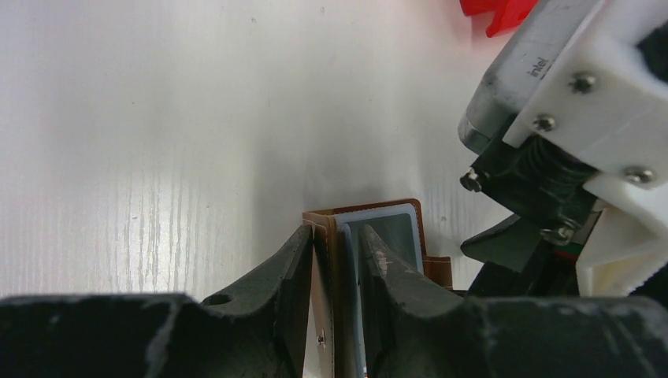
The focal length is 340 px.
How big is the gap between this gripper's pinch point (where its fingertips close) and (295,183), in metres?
0.06

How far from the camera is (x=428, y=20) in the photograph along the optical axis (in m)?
0.23

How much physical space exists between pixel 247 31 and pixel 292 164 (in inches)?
3.19

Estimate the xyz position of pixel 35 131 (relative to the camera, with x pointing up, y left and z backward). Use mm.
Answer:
(29, 150, -166)

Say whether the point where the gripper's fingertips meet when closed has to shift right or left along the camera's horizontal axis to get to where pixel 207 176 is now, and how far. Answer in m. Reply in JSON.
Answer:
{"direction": "left", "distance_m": 0.071}

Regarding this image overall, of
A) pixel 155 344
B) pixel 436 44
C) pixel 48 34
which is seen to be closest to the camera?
pixel 155 344

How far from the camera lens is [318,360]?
7.31 inches

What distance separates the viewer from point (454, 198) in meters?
0.23

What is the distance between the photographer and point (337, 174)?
20.8cm

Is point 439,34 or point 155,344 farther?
point 439,34

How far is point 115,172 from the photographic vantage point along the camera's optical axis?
0.573 feet

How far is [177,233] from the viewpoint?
18.2 cm

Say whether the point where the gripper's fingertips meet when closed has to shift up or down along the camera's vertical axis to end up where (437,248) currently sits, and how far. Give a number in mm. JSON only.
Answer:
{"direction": "down", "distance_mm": 20}

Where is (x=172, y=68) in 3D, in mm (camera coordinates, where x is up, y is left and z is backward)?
(66, 91, -184)

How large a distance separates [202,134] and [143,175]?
0.04m

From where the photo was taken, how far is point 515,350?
30 millimetres

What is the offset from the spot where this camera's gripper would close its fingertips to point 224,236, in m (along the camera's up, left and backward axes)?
(-0.007, 0.062, -0.039)

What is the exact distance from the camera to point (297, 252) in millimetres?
107

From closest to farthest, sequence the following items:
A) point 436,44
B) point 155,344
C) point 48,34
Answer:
point 155,344
point 48,34
point 436,44

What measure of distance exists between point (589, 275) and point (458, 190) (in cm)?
15.0

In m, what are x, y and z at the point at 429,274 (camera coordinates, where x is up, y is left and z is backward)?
(-0.053, -0.056, -0.212)

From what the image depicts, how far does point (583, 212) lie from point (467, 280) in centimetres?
17.4

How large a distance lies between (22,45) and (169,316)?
210 millimetres

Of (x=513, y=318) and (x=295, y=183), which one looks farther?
(x=295, y=183)

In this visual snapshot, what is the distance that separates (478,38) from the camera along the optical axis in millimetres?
242

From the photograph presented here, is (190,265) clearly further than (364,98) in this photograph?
No

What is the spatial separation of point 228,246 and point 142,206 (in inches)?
1.93
